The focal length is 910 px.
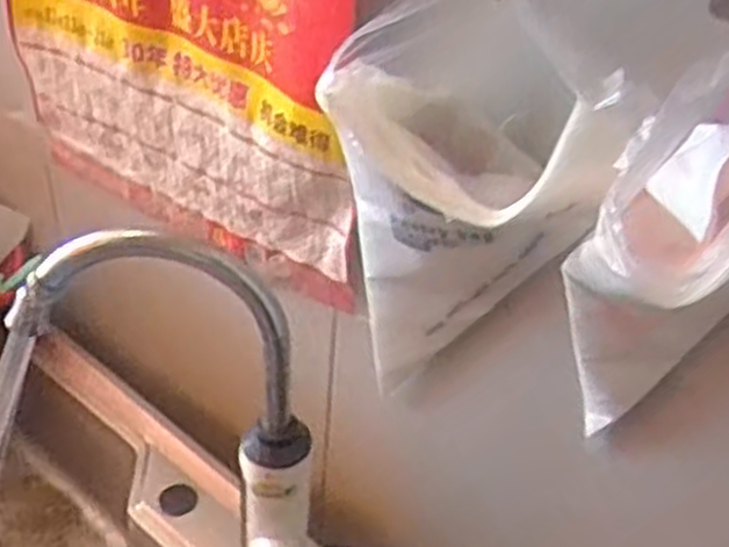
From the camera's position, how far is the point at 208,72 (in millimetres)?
782

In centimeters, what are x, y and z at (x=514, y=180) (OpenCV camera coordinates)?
(9.8, -6.1, 58.8)

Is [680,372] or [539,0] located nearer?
[539,0]

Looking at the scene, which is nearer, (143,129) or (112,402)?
(143,129)

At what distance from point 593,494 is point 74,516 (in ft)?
2.195

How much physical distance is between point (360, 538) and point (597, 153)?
607 millimetres

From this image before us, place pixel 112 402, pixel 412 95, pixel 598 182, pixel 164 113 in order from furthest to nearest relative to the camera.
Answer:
pixel 112 402 → pixel 164 113 → pixel 412 95 → pixel 598 182

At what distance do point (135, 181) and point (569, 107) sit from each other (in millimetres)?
520

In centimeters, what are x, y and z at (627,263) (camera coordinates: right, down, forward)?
(13.2, -0.5, 45.1)

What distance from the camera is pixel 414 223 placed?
66.0 cm

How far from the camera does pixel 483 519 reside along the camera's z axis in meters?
0.881

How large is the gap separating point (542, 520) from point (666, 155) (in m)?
0.440

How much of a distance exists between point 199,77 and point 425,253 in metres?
0.267

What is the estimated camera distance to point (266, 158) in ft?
2.561

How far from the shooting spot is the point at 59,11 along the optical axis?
865 millimetres

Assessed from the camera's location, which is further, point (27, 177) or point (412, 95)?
point (27, 177)

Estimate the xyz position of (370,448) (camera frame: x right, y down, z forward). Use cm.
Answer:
(0.7, 18.0, 93.2)

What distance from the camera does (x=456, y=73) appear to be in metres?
0.615

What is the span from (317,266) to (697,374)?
1.141 feet

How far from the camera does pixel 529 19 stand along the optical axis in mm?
571

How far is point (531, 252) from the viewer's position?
639 millimetres

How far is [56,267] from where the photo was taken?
0.662m

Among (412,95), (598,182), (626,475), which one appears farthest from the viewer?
(626,475)
